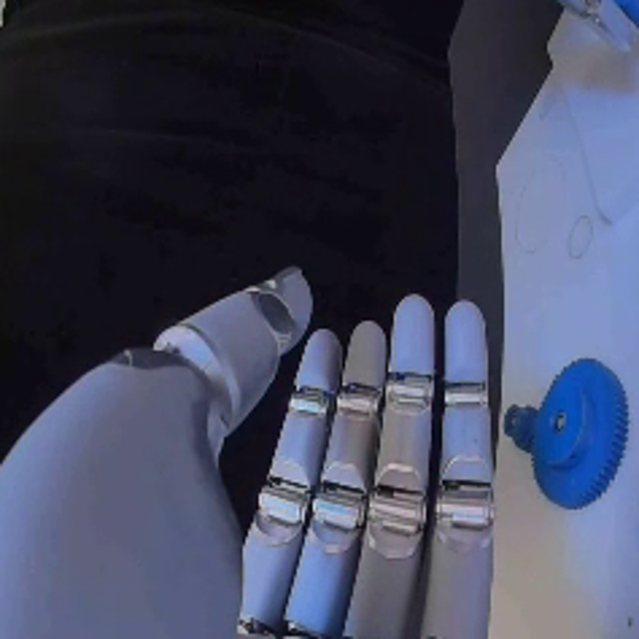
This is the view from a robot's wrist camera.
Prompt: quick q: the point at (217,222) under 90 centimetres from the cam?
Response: yes

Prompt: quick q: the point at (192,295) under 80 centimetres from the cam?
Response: yes

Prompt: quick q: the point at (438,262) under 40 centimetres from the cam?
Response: no

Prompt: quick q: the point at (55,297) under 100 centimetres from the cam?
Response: yes

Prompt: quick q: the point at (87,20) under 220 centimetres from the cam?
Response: yes

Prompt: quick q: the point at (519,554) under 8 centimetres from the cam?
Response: no

